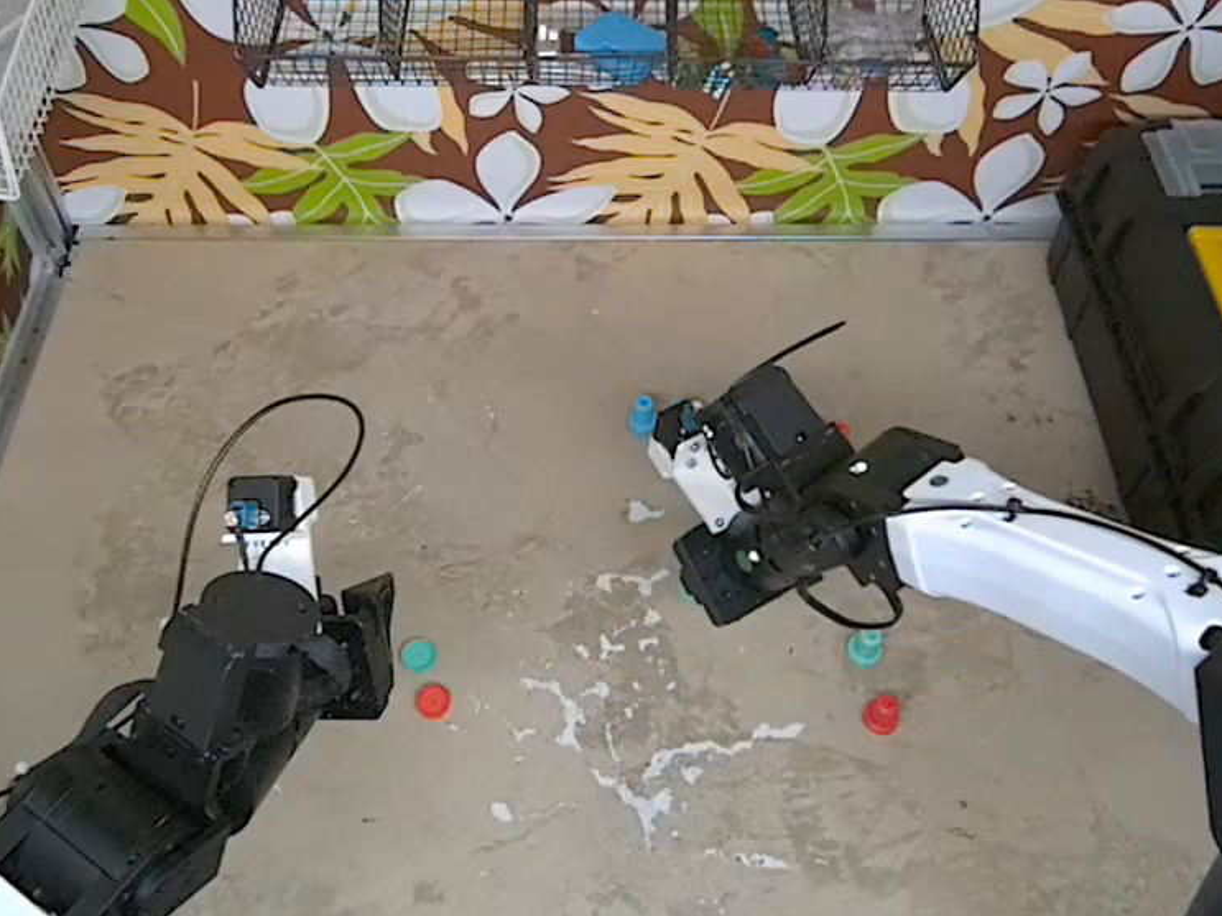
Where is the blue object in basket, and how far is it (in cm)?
(622, 43), 96.5 cm
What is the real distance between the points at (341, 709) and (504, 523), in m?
0.35
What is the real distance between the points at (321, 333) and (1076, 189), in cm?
71.5
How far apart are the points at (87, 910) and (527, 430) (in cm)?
62.6
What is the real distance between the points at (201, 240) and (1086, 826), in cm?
97.7
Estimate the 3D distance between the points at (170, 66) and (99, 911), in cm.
80.6
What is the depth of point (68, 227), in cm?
125.3
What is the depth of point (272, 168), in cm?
121.7
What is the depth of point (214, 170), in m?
1.22
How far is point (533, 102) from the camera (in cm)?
115.3
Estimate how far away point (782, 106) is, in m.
1.16
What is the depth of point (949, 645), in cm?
95.2
